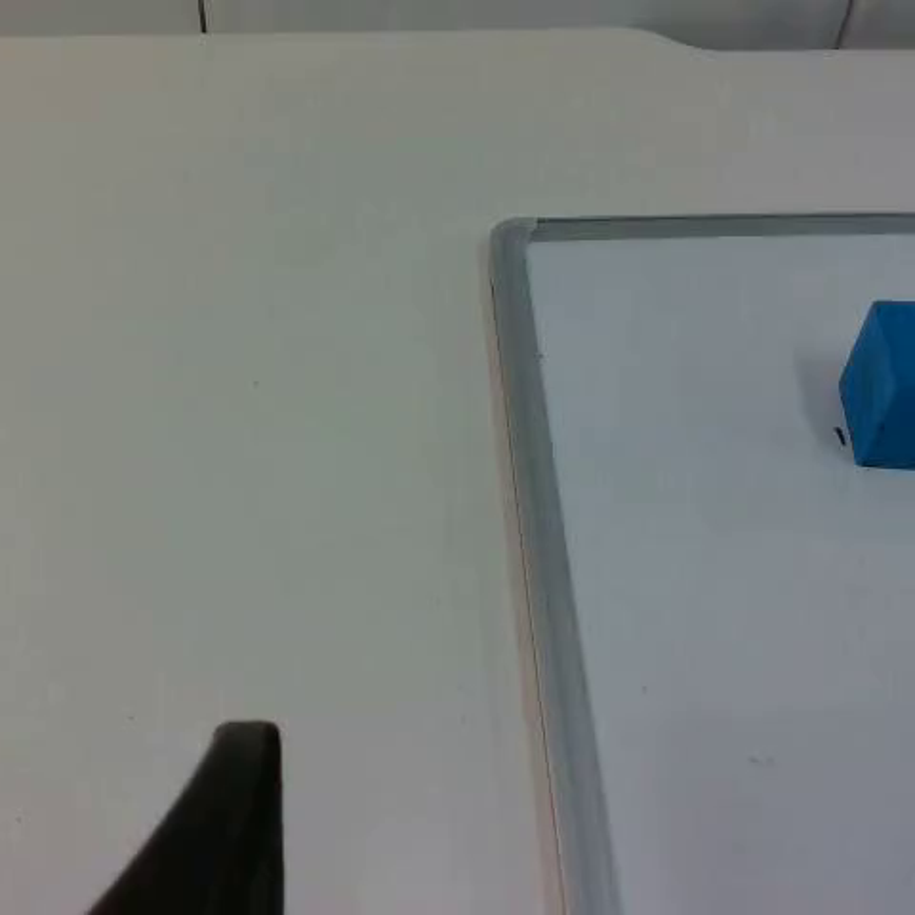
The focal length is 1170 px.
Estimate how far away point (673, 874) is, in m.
0.376
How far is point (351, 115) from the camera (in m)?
0.667
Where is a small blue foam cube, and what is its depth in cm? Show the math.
Position in the image: (881, 386)
Edges: (874, 302), (874, 467)
Size in the image = 467 − 302 = 165 px
True size ≈ 6.6 cm
Depth = focal length × true size ÷ size in the image = 1170 × 6.6 ÷ 165 = 46.8 cm
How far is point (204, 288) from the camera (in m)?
0.570
